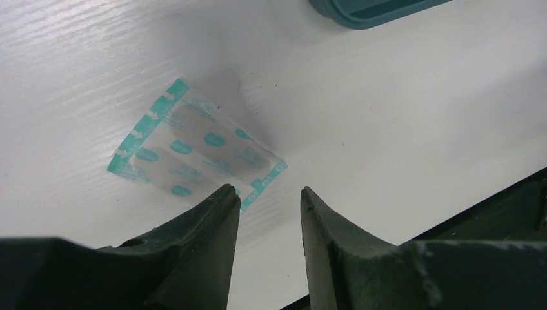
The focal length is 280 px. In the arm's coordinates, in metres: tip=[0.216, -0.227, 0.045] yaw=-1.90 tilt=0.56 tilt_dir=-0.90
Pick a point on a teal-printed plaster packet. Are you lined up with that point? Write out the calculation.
Teal-printed plaster packet: pixel (187, 152)
Spot straight below the gripper: (253, 161)
Offset right in the image ≈ -0.039 m
Offset up in the image ≈ 0.013 m
Image right, in the arm's axes = (cos(yaw), sin(yaw)) = (cos(-1.90), sin(-1.90)) = (-0.323, -0.946)
Image up, in the arm's axes = (-sin(yaw), cos(yaw)) = (0.946, -0.323)
Move = offset right × image right + offset up × image up = -0.039 × (-0.323, -0.946) + 0.013 × (0.946, -0.323) = (0.025, 0.033) m
New position = tip + move = (0.216, -0.227) + (0.025, 0.033) = (0.241, -0.194) m
Distance to move = √(0.025² + 0.033²) = 0.041 m
Lined up (within 0.02 m)? 0.041 ≥ 0.02, so no
